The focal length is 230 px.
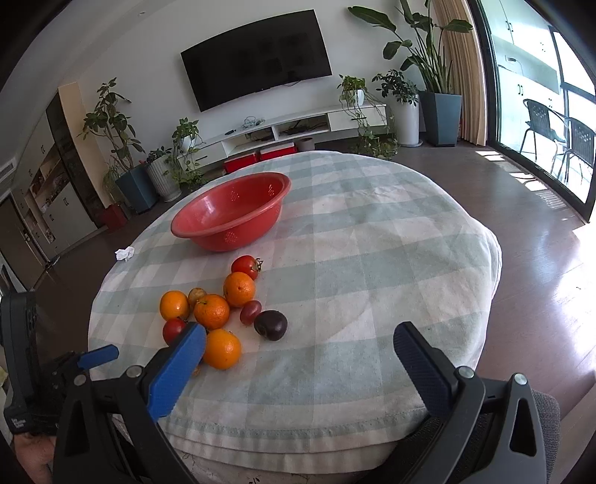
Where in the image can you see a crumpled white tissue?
[125, 253]

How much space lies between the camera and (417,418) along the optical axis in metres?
0.11

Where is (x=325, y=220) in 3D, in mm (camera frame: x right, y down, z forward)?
(39, -56, 324)

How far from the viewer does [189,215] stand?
0.35 m

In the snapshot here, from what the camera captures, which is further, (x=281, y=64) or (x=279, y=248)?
(x=281, y=64)

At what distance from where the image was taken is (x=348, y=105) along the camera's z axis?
1.56 m

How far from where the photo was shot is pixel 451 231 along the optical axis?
240 millimetres

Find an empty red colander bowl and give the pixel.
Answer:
(231, 210)

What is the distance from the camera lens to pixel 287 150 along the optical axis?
2002 millimetres

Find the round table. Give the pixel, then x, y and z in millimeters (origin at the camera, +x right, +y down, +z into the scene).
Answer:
[373, 261], at (82, 2, 244)

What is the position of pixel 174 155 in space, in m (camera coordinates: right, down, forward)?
(-1.252, -1.039, 1.885)

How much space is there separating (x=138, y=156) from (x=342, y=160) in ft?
8.59

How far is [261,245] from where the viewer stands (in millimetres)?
314

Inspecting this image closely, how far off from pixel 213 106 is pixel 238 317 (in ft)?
7.69

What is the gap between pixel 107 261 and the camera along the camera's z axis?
64.09 inches

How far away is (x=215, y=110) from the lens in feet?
6.04

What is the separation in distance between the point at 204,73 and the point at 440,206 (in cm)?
238.7

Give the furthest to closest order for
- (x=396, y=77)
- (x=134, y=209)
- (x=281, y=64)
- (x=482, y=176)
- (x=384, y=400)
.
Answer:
(x=134, y=209)
(x=281, y=64)
(x=396, y=77)
(x=482, y=176)
(x=384, y=400)

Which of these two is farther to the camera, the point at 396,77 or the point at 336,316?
the point at 396,77

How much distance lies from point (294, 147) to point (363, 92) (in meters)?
0.85
